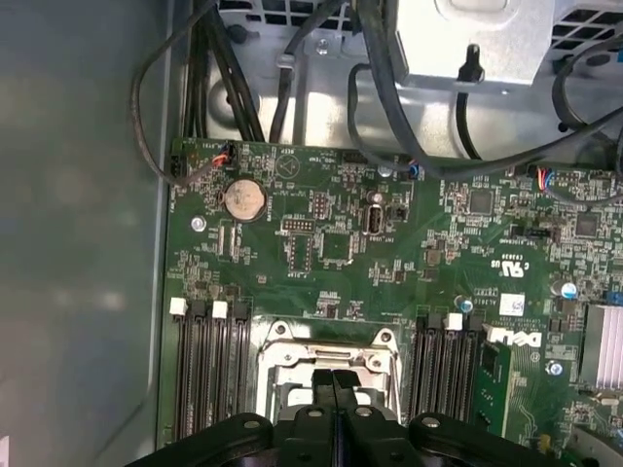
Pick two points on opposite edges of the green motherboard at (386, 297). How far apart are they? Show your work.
Real size ≈ 23.7 cm
Edge pixels: (165, 292), (603, 302)
Size in pixels = √((603 − 165)² + (302 − 292)²) = 438 px
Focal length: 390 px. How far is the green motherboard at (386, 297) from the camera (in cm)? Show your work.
Depth = focal length × real size ÷ size in pixels = 390 × 23.7 ÷ 438 = 21.1 cm
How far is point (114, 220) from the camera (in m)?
0.15
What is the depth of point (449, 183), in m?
0.20
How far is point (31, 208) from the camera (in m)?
0.10
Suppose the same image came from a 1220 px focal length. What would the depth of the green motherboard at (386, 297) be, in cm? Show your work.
Depth = focal length × real size ÷ size in pixels = 1220 × 23.7 ÷ 438 = 66.0 cm
